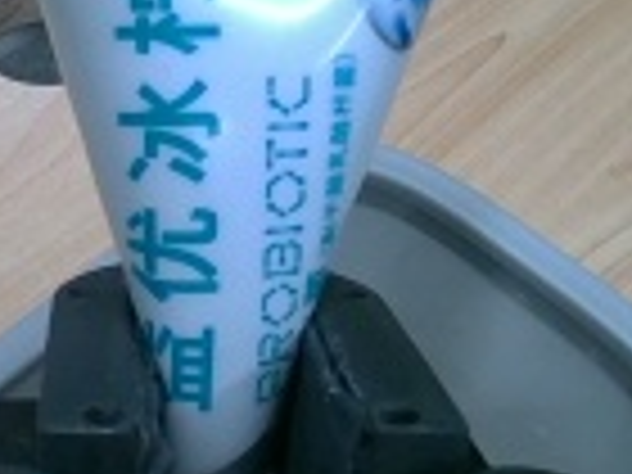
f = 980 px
From where this photo was taken, how far away is the point at <602, 97>? (Unit: mm)
Answer: Roughly 332 millimeters.
Find a white tube. Give the pixel, then the depth in mm. If something is missing from the image, reply unknown.
Answer: <237, 47>, 70 millimeters
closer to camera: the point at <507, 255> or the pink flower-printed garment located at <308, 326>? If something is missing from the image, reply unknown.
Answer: unknown
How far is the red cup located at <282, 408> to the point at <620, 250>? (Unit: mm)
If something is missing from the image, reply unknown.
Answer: unknown
